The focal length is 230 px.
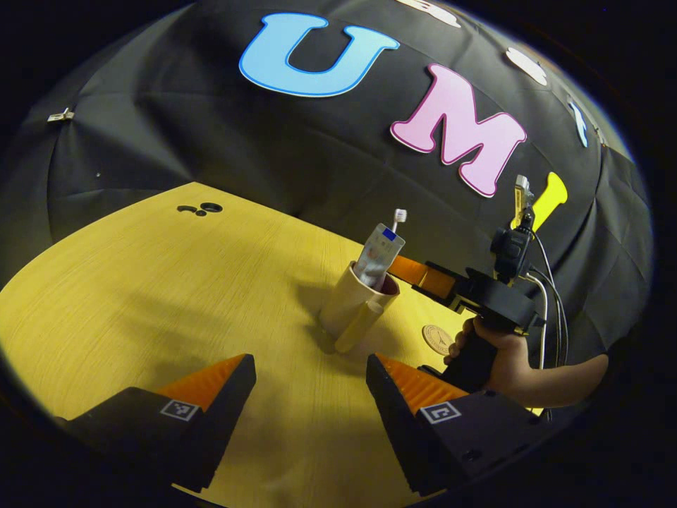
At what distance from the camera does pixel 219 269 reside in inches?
10.61

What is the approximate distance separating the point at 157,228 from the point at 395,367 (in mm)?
373

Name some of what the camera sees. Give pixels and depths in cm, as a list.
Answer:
- paste (379, 255): 25.6 cm
- cup (350, 300): 24.1 cm

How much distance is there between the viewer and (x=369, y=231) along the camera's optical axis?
590mm

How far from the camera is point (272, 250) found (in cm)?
37.7

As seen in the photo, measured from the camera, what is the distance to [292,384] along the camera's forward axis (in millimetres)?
175

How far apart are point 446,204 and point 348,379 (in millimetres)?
516

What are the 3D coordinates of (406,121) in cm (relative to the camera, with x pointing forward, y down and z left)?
(40.5, -33.1, -16.0)

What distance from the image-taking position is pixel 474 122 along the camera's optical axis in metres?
0.39

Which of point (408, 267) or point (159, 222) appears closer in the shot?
point (408, 267)

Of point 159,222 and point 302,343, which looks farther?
point 159,222

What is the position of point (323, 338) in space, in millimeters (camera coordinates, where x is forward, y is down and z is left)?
(250, 113, 16)

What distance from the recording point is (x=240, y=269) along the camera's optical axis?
293 mm

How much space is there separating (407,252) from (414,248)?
27mm

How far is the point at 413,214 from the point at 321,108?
36.4 cm

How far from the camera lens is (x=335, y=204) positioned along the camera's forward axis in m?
0.55

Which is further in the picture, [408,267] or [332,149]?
[332,149]

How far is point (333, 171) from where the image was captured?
1.608 ft
